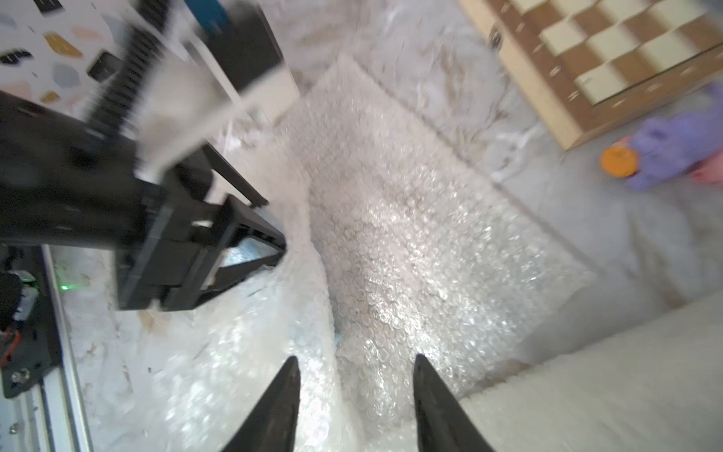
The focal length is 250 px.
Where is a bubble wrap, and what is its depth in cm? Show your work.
Pixel: (448, 274)
Endpoints: (282, 123), (490, 368)
Span in the image = sqrt((490 - 282)**2 + (368 - 123)**2) = 321 px
Physical span ~ 30.4 cm
Depth = focal length * physical span / span in the image = 250 * 30.4 / 321 = 23.7 cm
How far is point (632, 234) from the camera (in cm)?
19.8
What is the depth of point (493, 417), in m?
0.155
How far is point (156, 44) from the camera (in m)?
0.103
